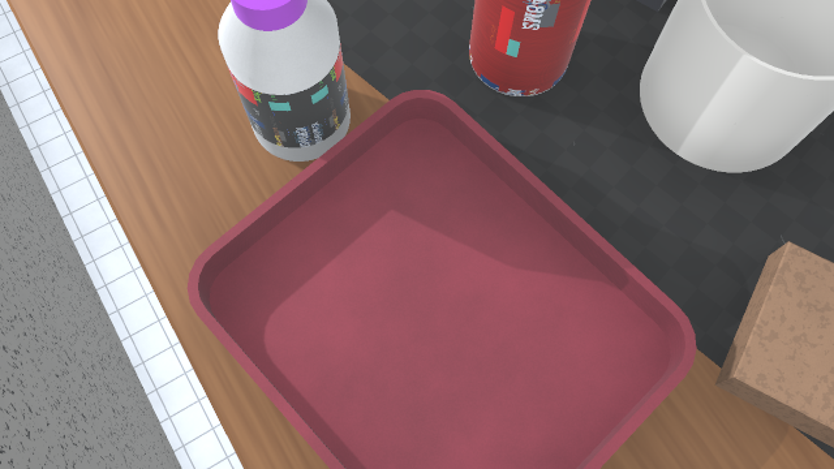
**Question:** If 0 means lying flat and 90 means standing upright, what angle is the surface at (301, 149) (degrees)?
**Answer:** About 89°.

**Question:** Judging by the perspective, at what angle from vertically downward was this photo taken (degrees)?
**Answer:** About 21°.

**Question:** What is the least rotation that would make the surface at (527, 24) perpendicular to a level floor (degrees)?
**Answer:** About 0°.

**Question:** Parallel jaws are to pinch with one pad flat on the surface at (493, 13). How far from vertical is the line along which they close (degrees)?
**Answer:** About 90°.

